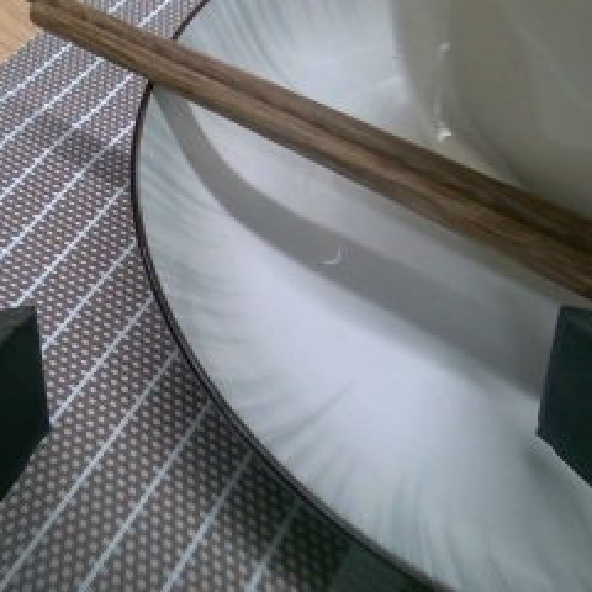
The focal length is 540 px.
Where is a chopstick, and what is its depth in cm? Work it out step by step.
Position in the image: (410, 173)
Opposite edges: (392, 202), (419, 146)
Size in the image = sqrt((419 - 392)^2 + (202 - 146)^2) = 62 px
Actual size: about 1.1 cm
Distance = focal length * actual size / size in the image = 540 * 1.1 / 62 = 9.6 cm
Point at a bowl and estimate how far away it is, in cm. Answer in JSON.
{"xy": [585, 85], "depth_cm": 7.0}
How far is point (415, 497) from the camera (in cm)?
9.0
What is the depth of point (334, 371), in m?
0.106
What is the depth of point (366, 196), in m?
0.129
